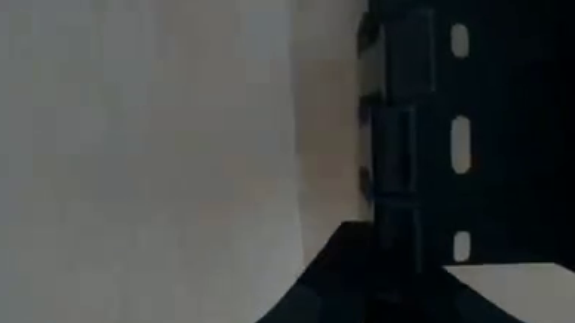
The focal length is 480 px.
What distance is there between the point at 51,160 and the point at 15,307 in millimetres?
56

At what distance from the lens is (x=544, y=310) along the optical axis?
0.535 ft

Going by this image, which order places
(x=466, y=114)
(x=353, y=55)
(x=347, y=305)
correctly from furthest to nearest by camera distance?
(x=353, y=55)
(x=466, y=114)
(x=347, y=305)

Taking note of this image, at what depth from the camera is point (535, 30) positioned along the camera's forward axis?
0.131m

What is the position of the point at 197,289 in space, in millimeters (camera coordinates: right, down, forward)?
(-31, 45, 173)

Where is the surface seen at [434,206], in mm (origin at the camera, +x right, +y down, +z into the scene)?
(40, 12, 129)

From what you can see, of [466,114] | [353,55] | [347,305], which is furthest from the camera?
[353,55]

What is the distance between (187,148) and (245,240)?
0.038 m

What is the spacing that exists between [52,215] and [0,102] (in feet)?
0.140

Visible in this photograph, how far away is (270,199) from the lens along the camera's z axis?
16.7cm

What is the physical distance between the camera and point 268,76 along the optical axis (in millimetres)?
163

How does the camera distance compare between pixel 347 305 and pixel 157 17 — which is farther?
pixel 157 17

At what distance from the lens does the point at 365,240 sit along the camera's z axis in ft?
0.308

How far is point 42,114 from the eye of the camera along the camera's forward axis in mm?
172

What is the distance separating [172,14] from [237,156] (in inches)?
2.06

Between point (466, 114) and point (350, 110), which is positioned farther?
point (350, 110)

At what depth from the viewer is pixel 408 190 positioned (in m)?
0.089

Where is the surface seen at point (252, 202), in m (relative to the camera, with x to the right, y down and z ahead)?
(-0.012, 0.014, 0.168)

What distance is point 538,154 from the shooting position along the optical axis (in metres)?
0.131

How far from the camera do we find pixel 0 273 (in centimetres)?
17.9

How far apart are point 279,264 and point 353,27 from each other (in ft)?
0.279

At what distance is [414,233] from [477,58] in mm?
66
